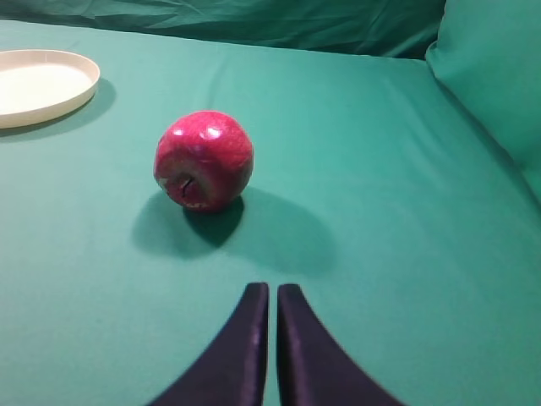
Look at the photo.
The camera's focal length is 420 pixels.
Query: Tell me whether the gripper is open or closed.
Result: The gripper is almost closed, with only a narrow gap between its fingers.
Query: Looking at this photo, what's the depth of the surface at (155, 62) in millimetres? No need to be exact. Answer in JSON.
Result: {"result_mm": 596}
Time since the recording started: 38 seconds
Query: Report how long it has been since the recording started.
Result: 38 seconds
Query: How do the surface at (302, 213) and the plate located at (42, 89) compare, which is closer to the camera? Answer in JSON.
Result: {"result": "surface at (302, 213)"}
Query: Between the apple located at (204, 161) and the spot located at (499, 76), which is nearer the lens? Answer in JSON.
Result: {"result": "apple"}
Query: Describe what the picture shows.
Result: A shiny red apple sits on a green surface with a pale plate partly visible at the left, green material behind, and two dark gripper fingers at the bottom.
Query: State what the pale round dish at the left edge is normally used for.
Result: It is normally used for holding or serving food.
